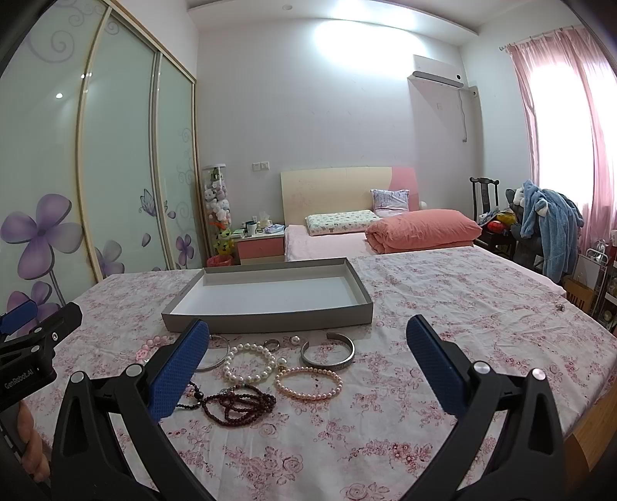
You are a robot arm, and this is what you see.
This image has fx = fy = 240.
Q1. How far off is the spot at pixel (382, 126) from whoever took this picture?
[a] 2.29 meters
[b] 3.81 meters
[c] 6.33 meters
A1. [a]

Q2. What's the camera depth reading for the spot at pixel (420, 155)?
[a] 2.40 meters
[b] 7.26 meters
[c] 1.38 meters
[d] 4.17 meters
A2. [a]

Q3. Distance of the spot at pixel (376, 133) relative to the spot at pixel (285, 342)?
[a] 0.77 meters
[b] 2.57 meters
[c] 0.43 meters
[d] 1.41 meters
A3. [b]

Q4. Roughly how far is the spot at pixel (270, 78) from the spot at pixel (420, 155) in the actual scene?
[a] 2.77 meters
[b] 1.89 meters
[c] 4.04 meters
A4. [b]

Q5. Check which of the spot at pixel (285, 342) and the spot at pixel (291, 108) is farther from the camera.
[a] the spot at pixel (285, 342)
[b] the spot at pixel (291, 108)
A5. [b]

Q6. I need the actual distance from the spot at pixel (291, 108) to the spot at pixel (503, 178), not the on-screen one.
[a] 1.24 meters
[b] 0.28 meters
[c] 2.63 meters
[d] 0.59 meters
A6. [c]

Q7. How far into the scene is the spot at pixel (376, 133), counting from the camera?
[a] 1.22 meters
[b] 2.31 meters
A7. [b]

